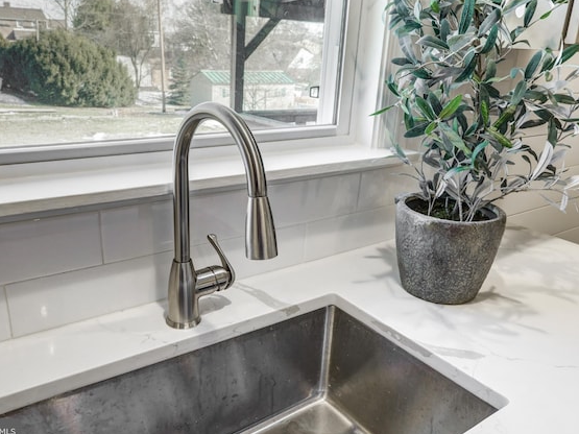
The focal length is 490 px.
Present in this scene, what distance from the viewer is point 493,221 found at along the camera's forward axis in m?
0.91

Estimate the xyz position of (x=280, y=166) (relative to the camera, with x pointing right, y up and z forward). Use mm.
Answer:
(-19, 102, 984)

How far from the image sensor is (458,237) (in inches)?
35.1

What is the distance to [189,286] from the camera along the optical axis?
812 millimetres

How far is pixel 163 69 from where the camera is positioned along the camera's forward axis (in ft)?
3.03

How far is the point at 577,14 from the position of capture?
1089 mm

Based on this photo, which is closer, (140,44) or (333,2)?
(140,44)

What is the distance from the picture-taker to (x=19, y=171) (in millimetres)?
802

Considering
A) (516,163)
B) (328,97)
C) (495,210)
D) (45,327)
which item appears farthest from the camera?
(516,163)

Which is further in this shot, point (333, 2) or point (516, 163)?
point (516, 163)

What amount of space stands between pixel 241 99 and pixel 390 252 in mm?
510

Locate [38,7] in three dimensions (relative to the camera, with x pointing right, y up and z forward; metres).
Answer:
(-0.40, 0.34, 0.78)

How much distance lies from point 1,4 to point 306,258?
2.42 feet

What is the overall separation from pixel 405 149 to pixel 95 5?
2.51ft

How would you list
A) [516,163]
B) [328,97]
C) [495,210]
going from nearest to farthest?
[495,210] → [328,97] → [516,163]

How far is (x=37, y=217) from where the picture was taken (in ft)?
2.41

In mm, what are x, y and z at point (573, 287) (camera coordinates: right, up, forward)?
(610, -151, 1053)

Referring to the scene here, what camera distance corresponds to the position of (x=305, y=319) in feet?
3.15

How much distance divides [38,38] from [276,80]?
0.49 metres

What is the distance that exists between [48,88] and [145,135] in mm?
185

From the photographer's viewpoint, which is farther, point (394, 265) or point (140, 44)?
point (394, 265)

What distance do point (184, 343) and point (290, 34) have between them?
2.28 feet

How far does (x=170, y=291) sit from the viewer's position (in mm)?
818
